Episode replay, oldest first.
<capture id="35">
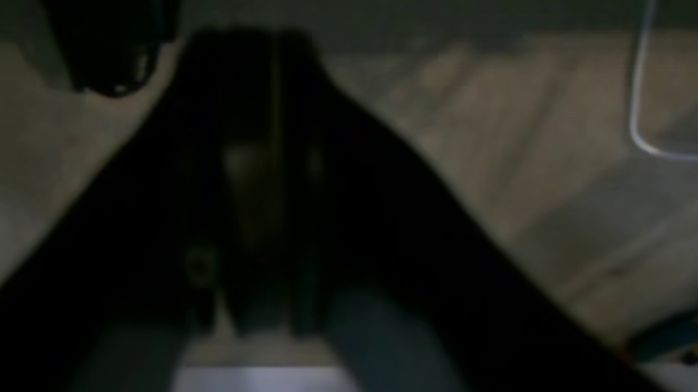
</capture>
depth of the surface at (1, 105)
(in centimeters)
The surface at (1, 105) sits about 62.9 cm away.
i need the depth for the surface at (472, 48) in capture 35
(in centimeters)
The camera is 64.9 cm from the surface at (472, 48) in capture 35.
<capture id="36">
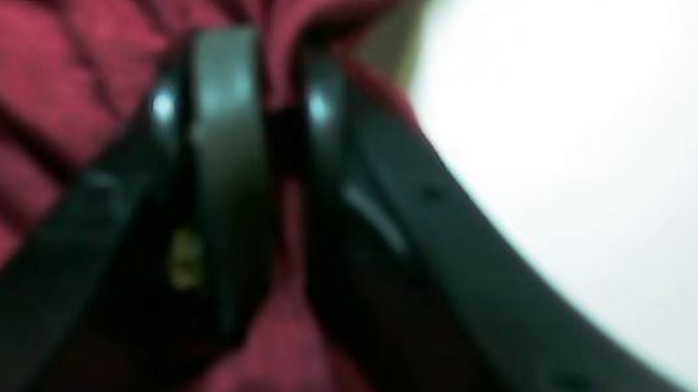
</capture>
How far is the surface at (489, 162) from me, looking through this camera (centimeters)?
The surface at (489, 162) sits about 13.8 cm away.
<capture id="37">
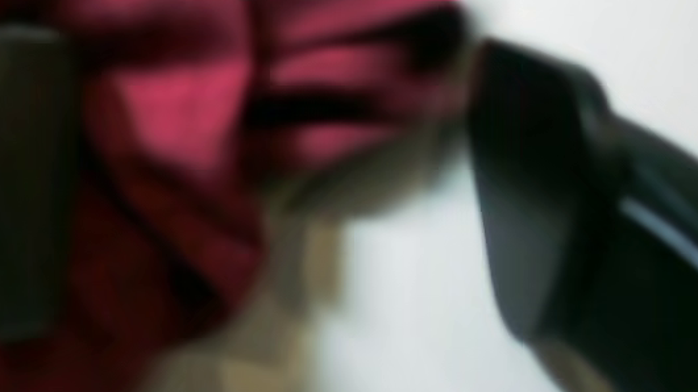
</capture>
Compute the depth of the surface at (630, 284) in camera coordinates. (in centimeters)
Maybe 7.6 cm.
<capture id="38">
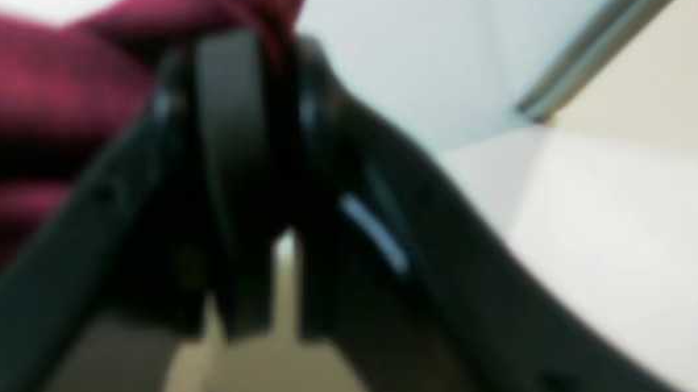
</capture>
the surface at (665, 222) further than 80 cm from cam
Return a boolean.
false
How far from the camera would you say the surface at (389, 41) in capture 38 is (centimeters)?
It's roughly 39.7 cm from the lens.
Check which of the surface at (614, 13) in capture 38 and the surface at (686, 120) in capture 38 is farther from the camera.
Probably the surface at (686, 120) in capture 38.
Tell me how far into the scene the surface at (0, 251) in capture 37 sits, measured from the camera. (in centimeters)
7.7 cm.
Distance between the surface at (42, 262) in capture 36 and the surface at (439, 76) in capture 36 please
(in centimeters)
Around 9.1 cm.
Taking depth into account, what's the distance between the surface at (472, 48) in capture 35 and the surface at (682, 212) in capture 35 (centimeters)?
They're about 33.7 cm apart.
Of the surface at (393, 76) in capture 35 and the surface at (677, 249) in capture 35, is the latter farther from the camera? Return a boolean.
true
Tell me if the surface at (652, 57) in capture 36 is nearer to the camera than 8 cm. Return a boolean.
false
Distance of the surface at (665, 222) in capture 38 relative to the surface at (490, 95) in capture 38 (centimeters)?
Roughly 10.9 cm in a straight line.
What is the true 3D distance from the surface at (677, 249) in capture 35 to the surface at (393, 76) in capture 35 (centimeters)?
About 42.1 cm apart.
